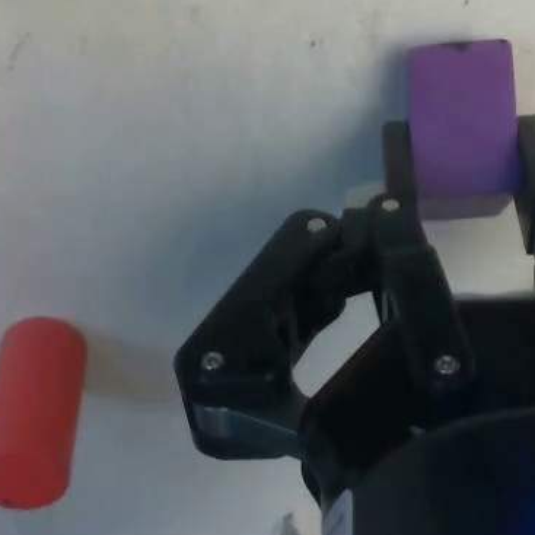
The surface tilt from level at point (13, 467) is 3°.
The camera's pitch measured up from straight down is 37°.
